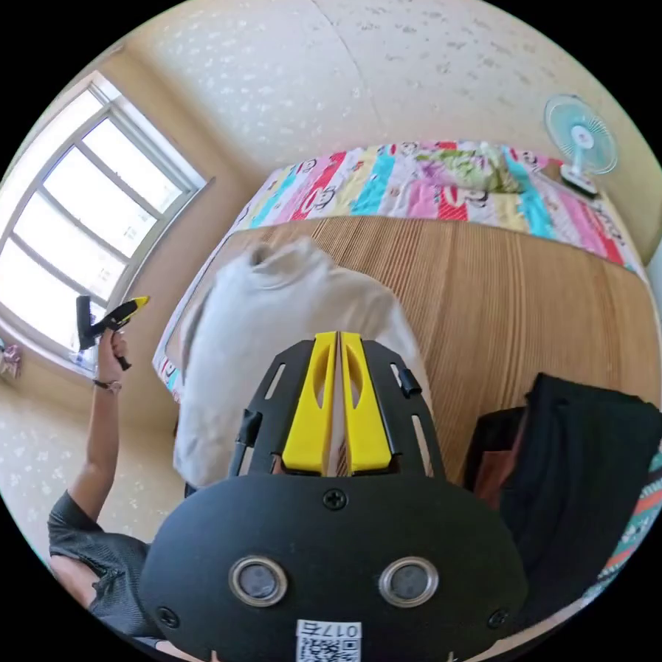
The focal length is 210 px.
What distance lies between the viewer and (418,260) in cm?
54.7

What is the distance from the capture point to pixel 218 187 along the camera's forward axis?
152.0 centimetres

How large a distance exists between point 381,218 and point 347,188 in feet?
1.206

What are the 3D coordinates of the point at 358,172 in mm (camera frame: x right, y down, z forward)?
(145, -868, 937)

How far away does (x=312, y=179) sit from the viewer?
3.603 ft

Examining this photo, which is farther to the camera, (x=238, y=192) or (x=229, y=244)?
(x=238, y=192)

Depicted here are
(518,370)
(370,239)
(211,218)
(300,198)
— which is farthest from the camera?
(211,218)

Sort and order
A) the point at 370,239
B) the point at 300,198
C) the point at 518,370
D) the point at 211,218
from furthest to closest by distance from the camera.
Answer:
1. the point at 211,218
2. the point at 300,198
3. the point at 370,239
4. the point at 518,370

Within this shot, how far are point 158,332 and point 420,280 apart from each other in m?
1.912

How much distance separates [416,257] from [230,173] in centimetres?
207.6

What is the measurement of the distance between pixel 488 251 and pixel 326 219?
0.632 meters

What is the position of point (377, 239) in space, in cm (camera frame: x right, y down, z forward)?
(15.5, -30.8, 64.7)

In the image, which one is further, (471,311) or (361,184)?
(361,184)

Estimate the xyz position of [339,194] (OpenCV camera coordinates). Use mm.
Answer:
(41, -665, 885)

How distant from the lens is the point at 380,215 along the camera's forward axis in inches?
27.59

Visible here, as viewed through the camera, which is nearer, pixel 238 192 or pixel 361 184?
pixel 361 184

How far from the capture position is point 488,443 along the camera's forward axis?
27.3cm

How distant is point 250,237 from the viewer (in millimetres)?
1042

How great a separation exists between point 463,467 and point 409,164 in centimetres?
123.6

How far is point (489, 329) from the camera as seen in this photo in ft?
1.279

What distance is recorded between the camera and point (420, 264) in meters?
0.541

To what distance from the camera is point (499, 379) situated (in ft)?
1.114

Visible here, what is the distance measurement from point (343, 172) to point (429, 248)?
83.2 centimetres
